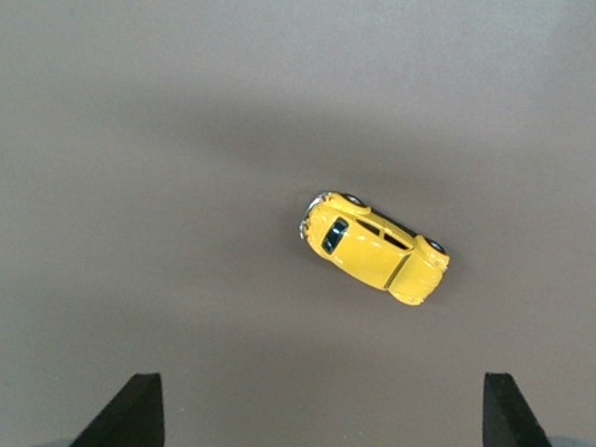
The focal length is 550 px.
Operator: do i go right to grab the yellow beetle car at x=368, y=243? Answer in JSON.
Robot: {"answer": true}
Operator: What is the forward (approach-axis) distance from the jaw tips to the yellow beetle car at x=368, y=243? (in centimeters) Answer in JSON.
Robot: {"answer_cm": 20.4}
